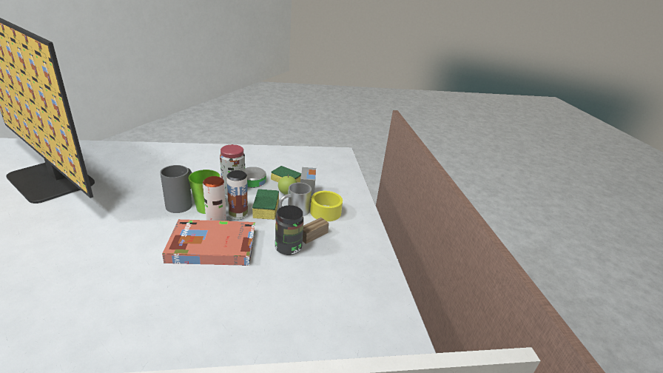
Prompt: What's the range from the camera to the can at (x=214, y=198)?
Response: 39.0 in

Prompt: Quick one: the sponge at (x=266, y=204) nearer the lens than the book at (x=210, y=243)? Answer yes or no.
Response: no

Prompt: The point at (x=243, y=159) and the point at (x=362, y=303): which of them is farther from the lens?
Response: the point at (x=243, y=159)

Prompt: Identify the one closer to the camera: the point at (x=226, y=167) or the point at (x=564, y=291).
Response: the point at (x=226, y=167)

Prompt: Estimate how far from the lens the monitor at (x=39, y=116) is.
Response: 39.1 in

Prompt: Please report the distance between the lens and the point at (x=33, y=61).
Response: 34.3 in

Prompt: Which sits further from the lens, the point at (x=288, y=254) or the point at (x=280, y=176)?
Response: the point at (x=280, y=176)

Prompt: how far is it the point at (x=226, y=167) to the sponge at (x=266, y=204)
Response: 6.5 in

